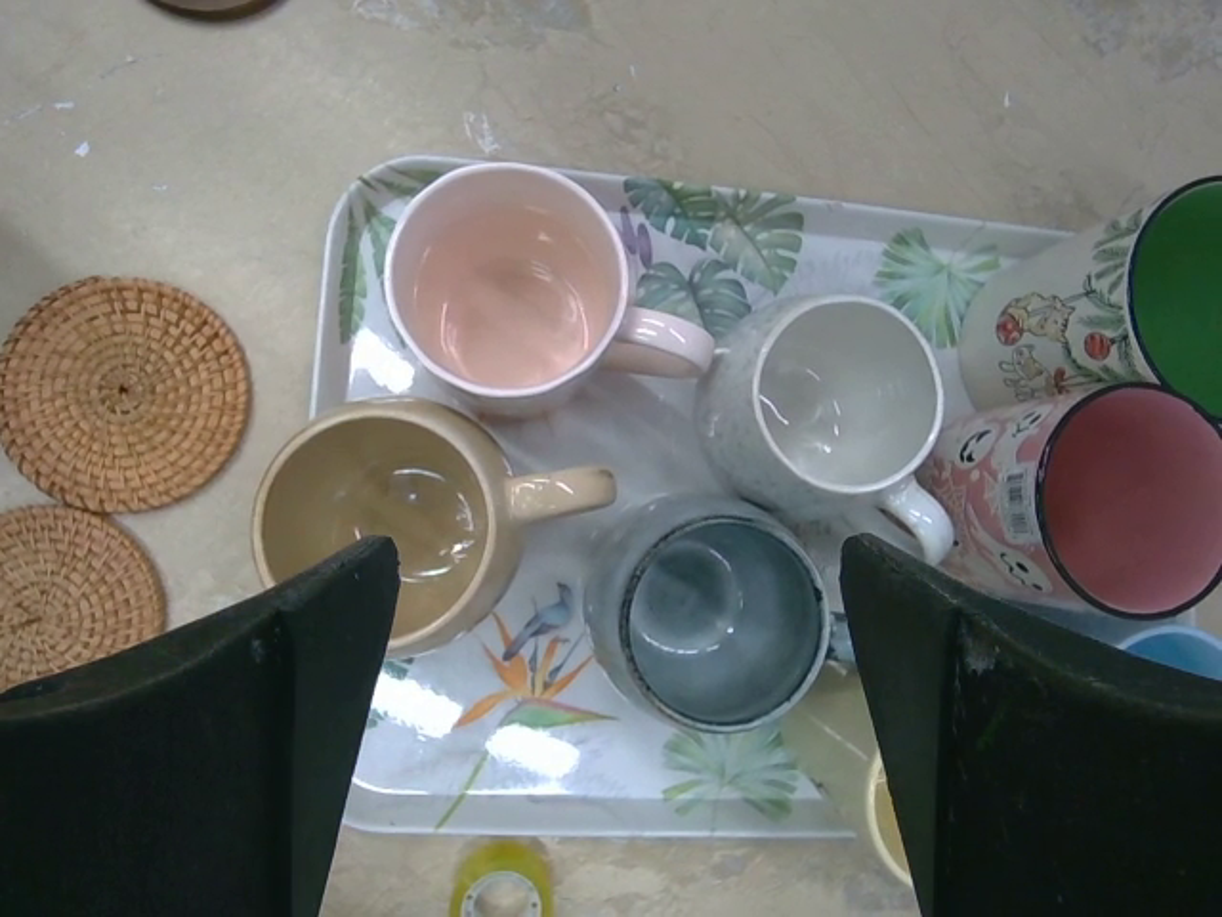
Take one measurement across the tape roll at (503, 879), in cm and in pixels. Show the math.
Real span ~ 4.3 cm
Opposite edges: (457, 878), (548, 878)
Span in pixels = 548 - 457 = 91 px
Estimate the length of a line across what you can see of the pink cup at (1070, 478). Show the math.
Real span ~ 7.5 cm
Opposite edges: (1070, 396), (1070, 604)
Span in pixels = 604 - 396 = 208 px
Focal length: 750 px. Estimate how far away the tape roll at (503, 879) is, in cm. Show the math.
Distance from the camera = focal length * real span / span in pixels = 750 * 4.3 / 91 = 35.4 cm
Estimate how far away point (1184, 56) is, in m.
0.42
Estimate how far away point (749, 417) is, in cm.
28.4
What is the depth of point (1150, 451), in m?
0.30
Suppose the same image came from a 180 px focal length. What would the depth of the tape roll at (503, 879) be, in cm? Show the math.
Distance from the camera = focal length * real span / span in pixels = 180 * 4.3 / 91 = 8.5 cm
